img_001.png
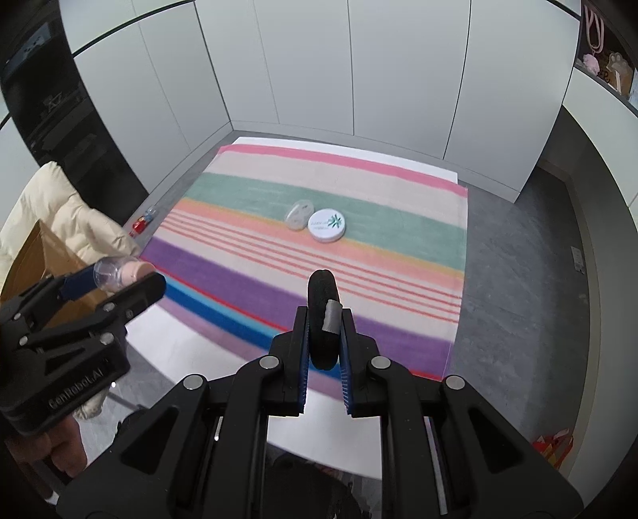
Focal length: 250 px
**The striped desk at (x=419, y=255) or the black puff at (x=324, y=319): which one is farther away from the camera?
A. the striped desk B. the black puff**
A.

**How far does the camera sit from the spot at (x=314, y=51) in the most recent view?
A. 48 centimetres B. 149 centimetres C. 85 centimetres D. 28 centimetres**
C.

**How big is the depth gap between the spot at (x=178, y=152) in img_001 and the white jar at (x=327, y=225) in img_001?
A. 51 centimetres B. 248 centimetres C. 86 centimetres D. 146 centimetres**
C.

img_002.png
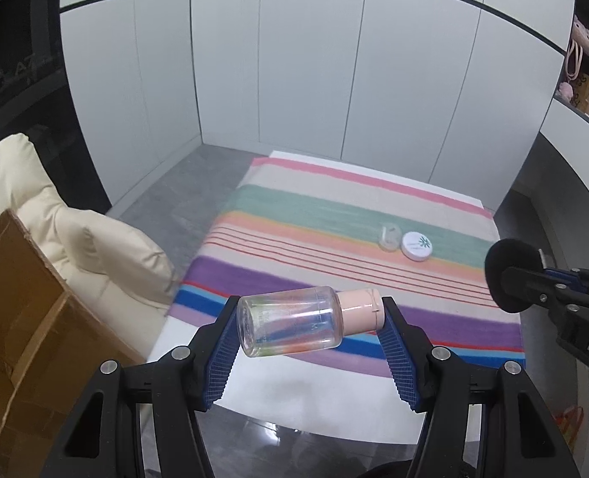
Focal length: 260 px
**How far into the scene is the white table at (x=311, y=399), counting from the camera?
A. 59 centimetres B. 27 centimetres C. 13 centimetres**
B.

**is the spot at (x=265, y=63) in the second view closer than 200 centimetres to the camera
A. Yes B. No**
A.

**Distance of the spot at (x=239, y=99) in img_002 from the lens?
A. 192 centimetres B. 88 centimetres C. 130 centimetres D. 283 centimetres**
C.

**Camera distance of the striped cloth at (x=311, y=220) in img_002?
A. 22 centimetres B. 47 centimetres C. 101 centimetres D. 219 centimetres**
B.

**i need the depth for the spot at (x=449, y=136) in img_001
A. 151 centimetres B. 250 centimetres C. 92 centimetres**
C.

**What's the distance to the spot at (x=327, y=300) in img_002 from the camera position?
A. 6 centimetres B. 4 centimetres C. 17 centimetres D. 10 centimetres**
D.

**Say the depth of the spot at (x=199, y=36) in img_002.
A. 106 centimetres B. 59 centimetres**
A.

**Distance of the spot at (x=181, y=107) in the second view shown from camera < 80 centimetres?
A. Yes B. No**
B.

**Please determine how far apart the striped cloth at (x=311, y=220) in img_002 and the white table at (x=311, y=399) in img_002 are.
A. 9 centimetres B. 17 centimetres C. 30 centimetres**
C.

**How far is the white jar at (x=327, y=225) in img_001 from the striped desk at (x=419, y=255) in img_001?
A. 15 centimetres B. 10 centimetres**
A.

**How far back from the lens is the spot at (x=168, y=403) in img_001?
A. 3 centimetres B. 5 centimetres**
B.

